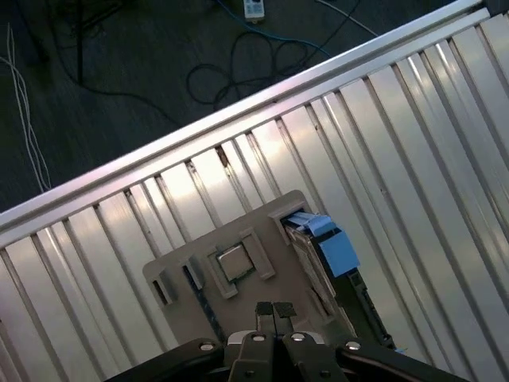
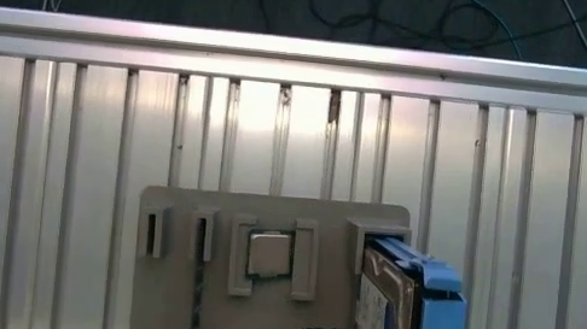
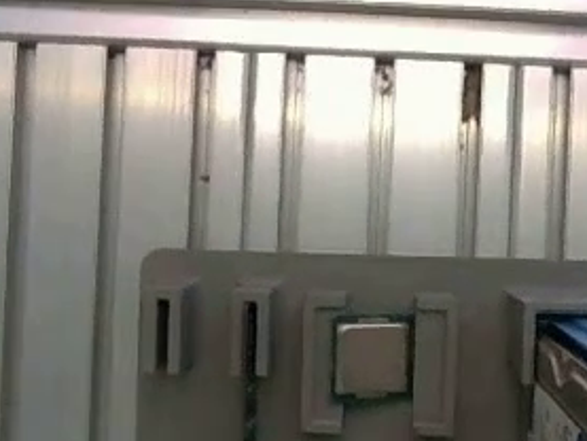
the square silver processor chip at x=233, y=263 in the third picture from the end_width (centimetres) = 3.3
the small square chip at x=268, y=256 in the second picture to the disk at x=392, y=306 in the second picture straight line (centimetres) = 12.9
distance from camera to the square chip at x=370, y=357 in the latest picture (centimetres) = 35.7
